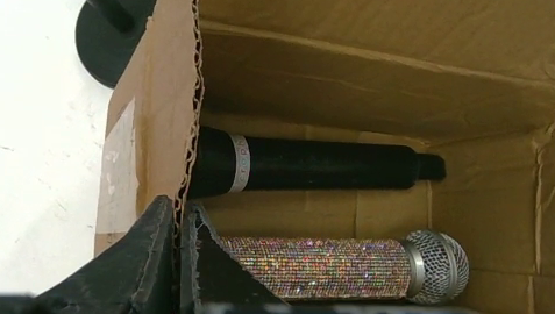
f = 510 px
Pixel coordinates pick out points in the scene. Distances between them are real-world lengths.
straight-line distance the spot at pixel <468, 23> to the spot at pixel <269, 98> ... 113 millimeters
estimated depth of the spot at pixel <468, 23> ... 236 millimeters
the spot at pixel <314, 198> z-depth ... 371 millimeters
